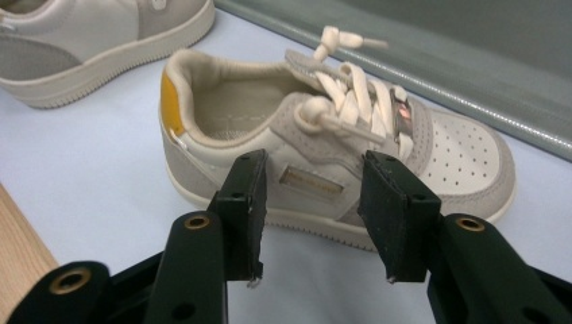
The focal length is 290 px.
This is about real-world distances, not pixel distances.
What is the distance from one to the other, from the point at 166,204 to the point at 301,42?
0.164 meters

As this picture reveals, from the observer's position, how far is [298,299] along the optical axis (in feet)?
0.408

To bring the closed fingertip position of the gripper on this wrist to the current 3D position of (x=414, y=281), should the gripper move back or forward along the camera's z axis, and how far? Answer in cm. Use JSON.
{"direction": "back", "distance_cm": 3.7}

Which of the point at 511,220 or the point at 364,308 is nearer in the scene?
the point at 364,308

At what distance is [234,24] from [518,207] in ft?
0.803

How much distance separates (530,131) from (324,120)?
149mm

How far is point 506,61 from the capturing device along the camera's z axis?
0.213 m

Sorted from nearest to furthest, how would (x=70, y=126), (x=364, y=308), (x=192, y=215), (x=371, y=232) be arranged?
(x=192, y=215), (x=371, y=232), (x=364, y=308), (x=70, y=126)

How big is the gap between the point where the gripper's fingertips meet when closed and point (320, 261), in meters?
0.045

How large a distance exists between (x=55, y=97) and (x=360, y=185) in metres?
0.209

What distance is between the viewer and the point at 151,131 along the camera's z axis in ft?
0.608

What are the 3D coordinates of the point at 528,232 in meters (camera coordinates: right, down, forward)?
(0.117, 0.034, 0.140)

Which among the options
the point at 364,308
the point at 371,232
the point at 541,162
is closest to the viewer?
the point at 371,232

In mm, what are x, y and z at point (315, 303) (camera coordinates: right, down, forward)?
(12, 60, 123)

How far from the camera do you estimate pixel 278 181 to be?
0.361 feet

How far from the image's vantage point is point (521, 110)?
0.183 metres

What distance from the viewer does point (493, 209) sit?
0.376ft

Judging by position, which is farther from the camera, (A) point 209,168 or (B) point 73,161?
(B) point 73,161

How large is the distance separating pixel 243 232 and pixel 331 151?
4.5cm

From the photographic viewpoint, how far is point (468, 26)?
0.241m

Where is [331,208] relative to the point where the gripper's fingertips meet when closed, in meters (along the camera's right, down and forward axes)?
(0.009, 0.012, 0.002)

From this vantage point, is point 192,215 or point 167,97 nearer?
point 192,215

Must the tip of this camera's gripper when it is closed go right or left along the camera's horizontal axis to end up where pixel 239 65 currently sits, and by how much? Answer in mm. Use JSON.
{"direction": "left", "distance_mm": 31}

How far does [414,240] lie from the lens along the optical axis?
72mm

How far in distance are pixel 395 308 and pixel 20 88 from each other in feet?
0.807

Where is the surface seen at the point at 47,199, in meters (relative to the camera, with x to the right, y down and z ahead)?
(-0.128, 0.020, 0.157)

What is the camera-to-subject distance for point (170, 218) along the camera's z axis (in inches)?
5.86
